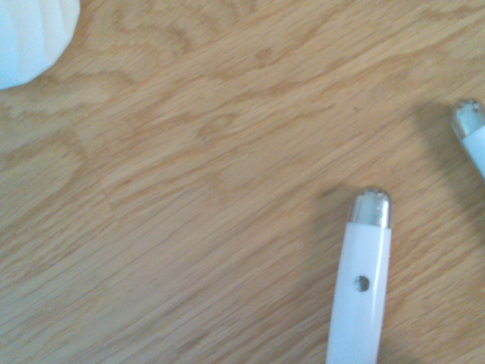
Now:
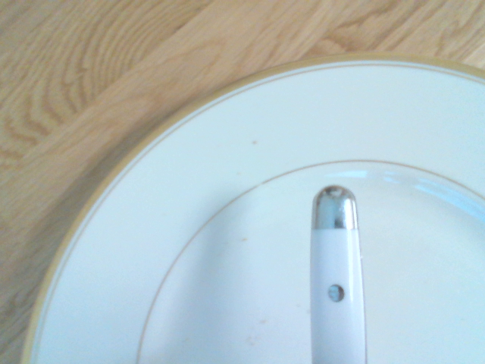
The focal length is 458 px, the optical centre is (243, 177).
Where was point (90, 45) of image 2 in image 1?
out of view
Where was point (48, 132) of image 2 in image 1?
out of view
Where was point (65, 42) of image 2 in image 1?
out of view
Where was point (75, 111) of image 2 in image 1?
out of view
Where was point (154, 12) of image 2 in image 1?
out of view
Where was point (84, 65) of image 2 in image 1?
out of view
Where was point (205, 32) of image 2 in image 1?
out of view
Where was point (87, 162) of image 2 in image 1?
out of view
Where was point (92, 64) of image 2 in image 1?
out of view
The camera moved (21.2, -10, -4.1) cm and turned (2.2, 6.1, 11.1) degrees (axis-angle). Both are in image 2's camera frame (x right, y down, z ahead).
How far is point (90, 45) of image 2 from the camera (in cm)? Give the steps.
In image 1: out of view, so can't triangulate
Depth by eye ≈ 23.5 cm
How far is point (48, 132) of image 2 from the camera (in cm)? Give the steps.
In image 1: out of view, so can't triangulate
Depth by eye ≈ 22.8 cm
